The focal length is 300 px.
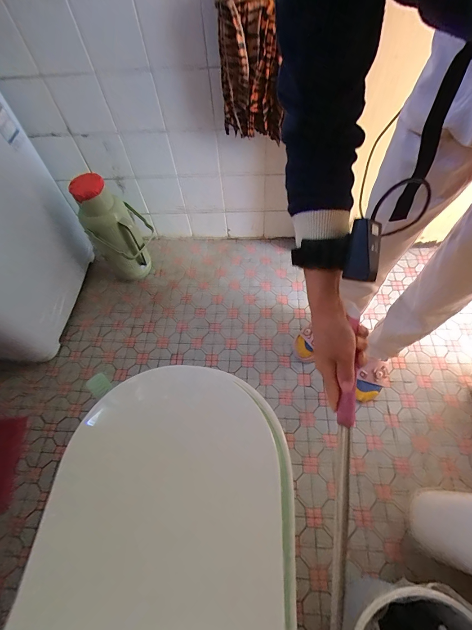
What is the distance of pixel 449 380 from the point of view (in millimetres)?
905

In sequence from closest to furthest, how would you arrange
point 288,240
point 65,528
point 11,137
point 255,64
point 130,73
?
point 65,528 → point 255,64 → point 11,137 → point 130,73 → point 288,240

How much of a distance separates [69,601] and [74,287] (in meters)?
1.269

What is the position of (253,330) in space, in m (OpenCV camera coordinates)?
(0.061, 0.056, 1.039)

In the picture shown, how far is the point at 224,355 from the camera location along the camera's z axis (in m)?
0.996

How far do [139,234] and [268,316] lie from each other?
55.3 centimetres

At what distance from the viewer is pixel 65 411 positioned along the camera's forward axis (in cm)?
91.8

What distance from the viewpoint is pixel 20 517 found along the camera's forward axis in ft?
2.584

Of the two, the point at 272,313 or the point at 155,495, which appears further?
the point at 272,313

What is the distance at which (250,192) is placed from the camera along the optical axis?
107.9cm

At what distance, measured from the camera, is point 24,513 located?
793 mm

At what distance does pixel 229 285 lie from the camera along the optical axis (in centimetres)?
114.4

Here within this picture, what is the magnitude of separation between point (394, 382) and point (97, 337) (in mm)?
988

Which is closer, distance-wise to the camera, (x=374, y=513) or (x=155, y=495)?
(x=155, y=495)

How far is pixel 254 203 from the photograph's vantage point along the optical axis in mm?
1113

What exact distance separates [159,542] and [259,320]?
71.4 centimetres

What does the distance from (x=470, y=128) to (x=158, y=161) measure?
38.10 inches

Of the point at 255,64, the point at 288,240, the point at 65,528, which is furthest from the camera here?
the point at 288,240

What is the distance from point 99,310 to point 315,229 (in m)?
0.926

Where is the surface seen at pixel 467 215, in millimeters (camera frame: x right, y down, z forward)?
(402, -172, 516)

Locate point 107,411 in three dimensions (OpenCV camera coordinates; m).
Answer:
(-0.220, 0.164, 0.507)

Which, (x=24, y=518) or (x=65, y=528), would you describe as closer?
(x=65, y=528)

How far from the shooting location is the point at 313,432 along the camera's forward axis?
858 mm
